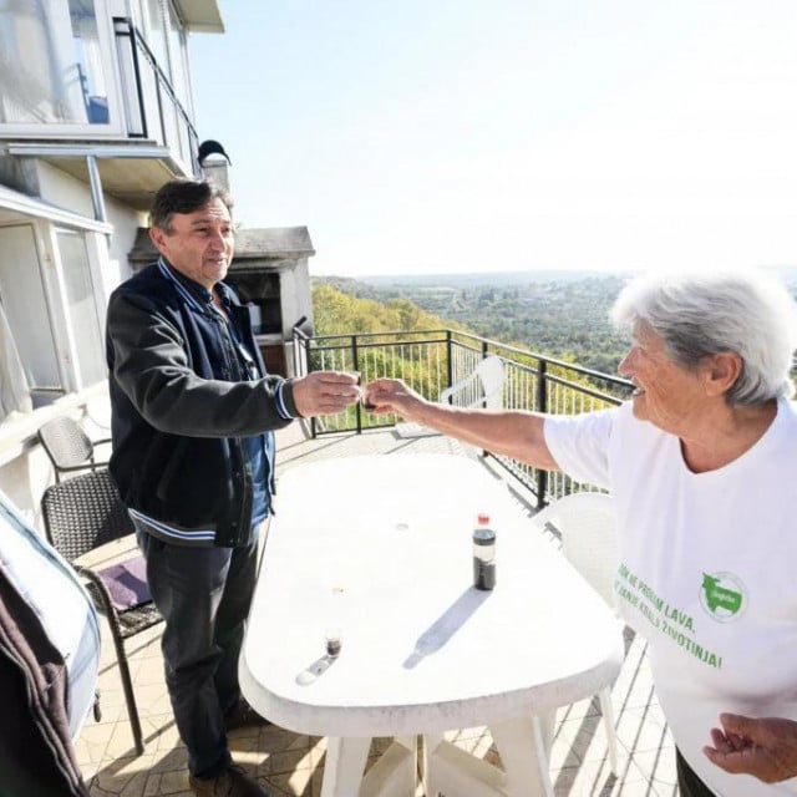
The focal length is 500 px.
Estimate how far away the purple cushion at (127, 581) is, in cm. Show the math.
Endpoints: (119, 561), (138, 607)
Physical size ≈ 20.2 cm
Size in pixels = √((138 - 119)² + (607 - 561)²) = 50 px
Depth = focal length × physical size / size in pixels = 500 × 20.2 / 50 = 202.0 cm
